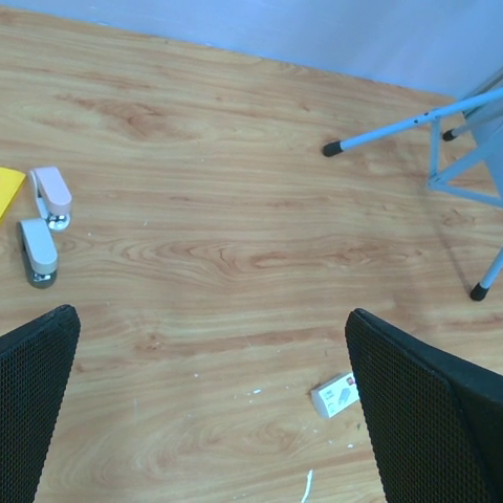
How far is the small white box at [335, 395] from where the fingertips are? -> My estimate: 15.6 inches.
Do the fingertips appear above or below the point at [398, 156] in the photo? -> The fingertips appear below the point at [398, 156] in the photo.
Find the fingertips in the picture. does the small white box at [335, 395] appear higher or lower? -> In the picture, the small white box at [335, 395] appears lower than the fingertips.
